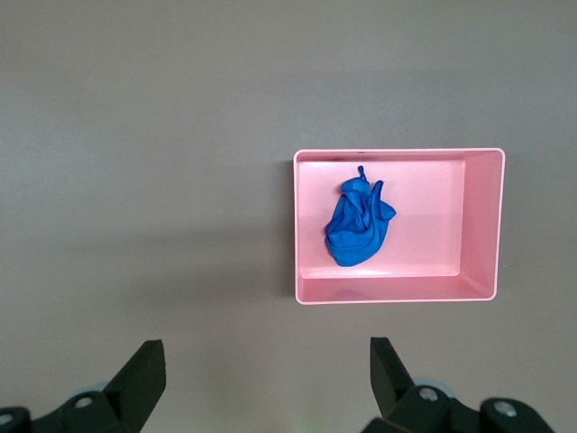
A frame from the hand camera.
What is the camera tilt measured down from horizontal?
Approximately 82°.

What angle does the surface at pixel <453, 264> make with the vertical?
Approximately 89°.

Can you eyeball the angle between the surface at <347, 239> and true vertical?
Approximately 83°.

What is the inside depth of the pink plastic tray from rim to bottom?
Approximately 76 millimetres.

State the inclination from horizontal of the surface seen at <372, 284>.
Approximately 79°.

